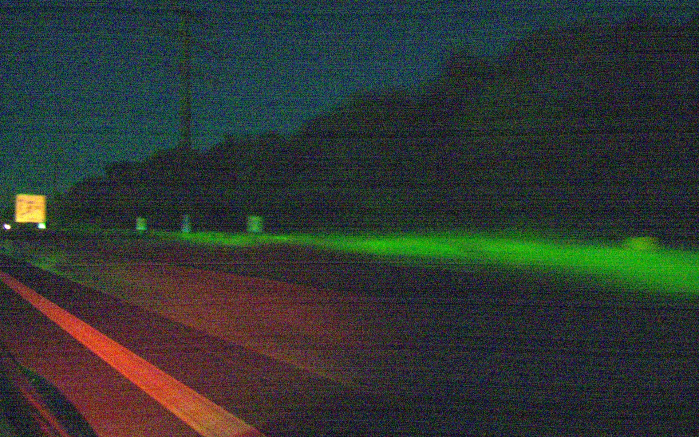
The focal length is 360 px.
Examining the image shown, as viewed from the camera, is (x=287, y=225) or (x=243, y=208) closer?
(x=287, y=225)

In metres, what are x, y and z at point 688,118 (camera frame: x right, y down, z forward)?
(19.98, -5.58, 21.03)

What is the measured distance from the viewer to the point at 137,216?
6373 cm

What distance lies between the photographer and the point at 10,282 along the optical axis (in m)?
9.58

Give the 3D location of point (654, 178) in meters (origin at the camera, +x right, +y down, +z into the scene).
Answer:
(16.00, -1.94, 18.72)

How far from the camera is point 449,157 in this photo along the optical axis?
29922mm

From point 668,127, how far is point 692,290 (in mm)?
25487

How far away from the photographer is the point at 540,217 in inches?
960

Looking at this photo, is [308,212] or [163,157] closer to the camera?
[308,212]

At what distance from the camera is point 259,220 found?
126ft

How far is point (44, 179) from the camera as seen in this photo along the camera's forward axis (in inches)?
866

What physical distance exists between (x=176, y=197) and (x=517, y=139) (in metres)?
44.7

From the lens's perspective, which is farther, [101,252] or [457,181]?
[457,181]

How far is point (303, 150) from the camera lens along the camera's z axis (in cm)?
4155

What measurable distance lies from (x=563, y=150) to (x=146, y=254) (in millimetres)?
25910

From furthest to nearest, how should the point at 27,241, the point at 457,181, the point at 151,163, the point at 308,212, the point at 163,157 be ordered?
the point at 163,157, the point at 151,163, the point at 308,212, the point at 457,181, the point at 27,241

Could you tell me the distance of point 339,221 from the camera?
33547 mm

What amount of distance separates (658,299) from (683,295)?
0.63 metres

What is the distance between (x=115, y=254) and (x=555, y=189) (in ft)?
82.2

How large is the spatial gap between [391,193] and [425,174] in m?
3.07

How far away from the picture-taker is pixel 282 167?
124 feet

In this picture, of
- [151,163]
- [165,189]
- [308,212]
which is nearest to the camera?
[308,212]

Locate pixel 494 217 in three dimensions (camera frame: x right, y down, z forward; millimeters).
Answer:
(10885, 16, 26201)
